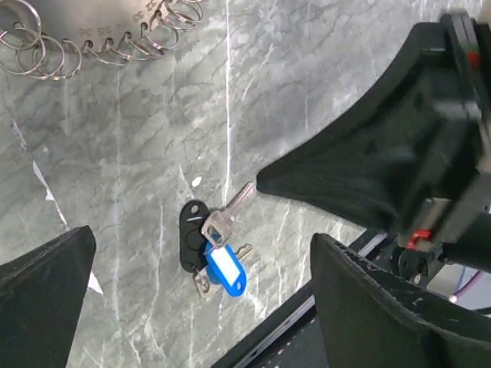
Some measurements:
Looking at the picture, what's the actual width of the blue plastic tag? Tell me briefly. I'd say 1.0 inches.
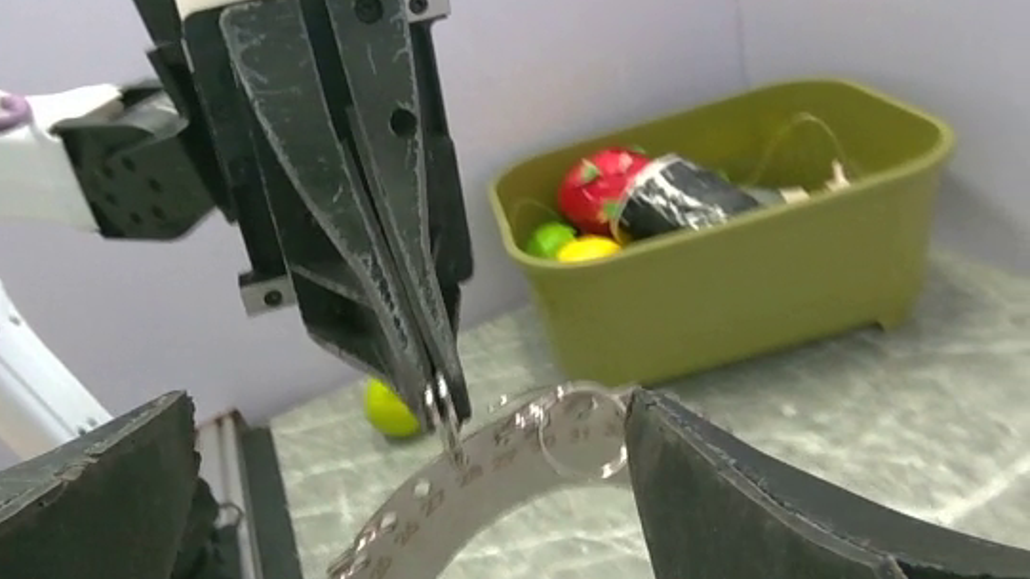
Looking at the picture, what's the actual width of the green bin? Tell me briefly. I'd say 13.2 inches.
